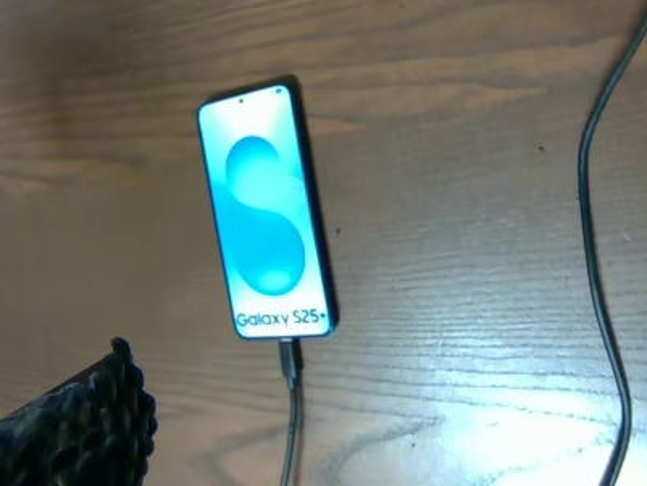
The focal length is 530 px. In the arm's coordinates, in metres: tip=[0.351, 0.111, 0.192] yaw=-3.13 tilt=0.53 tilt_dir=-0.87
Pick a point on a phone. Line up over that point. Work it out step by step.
Phone: at (254, 136)
Spot straight below the gripper: (519, 248)
Gap right in the image: about -0.160 m
Gap up in the image: about 0.063 m
Image right, in the arm's axes = (cos(yaw), sin(yaw)) = (cos(-3.13), sin(-3.13)) = (-1.000, -0.012)
Image up, in the arm's axes = (-sin(yaw), cos(yaw)) = (0.012, -1.000)
Move = gap right * image right + gap up * image up = -0.160 * (-1.000, -0.012) + 0.063 * (0.012, -1.000) = (0.161, -0.061) m
Goal = tip + move = (0.351, 0.111) + (0.161, -0.061) = (0.512, 0.050) m
Length of the move = sqrt(0.161^2 + (-0.061)^2) = 0.172 m
Already lined up (within 0.02 m)? 0.172 >= 0.02, so no
